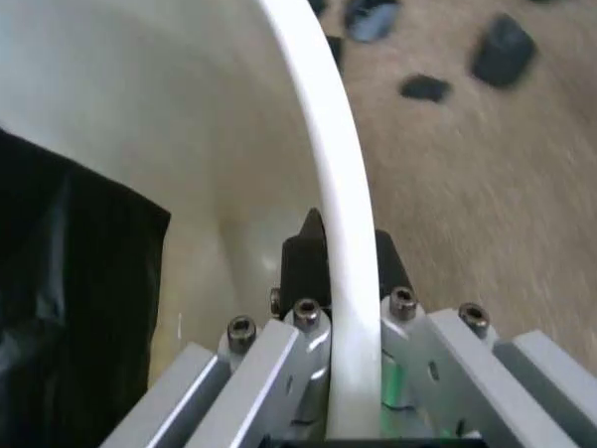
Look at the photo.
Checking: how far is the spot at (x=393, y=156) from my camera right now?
35.8cm
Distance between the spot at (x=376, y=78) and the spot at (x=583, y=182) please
21.5cm
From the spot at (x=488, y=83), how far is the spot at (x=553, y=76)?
6.1cm
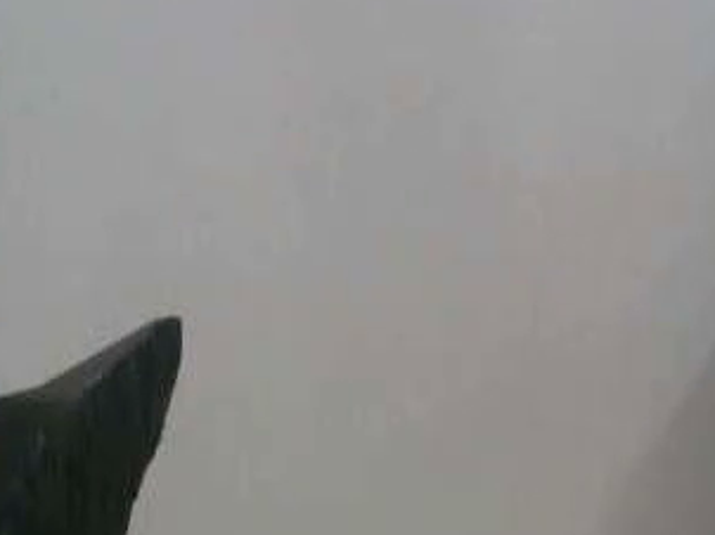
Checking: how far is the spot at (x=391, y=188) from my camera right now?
41.9cm
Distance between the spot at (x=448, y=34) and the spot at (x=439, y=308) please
10.9cm
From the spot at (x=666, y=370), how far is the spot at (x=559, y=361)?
5.8cm
